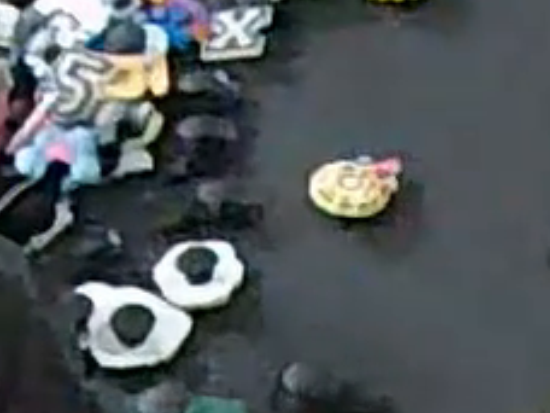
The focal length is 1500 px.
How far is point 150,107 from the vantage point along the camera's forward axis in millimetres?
464

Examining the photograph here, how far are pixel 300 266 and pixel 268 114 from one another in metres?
0.072

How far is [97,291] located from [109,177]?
0.052 metres

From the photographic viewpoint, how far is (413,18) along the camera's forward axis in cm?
49.9

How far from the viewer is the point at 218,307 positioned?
408mm

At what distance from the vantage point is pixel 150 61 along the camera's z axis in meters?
0.488

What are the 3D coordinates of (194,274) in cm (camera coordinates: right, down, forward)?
(-2.2, 1.8, 41.4)

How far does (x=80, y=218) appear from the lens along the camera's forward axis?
1.461 feet

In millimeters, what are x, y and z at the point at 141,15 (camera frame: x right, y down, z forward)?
(-45, -64, 510)

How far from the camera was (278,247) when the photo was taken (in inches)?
16.52

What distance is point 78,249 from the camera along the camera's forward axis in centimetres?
43.5

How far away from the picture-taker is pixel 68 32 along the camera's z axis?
498 mm

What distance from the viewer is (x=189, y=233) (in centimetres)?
42.7

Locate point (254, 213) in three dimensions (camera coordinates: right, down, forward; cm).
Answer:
(-0.6, 0.2, 43.2)

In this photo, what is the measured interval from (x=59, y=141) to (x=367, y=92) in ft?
0.313

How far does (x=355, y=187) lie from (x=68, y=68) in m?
0.112
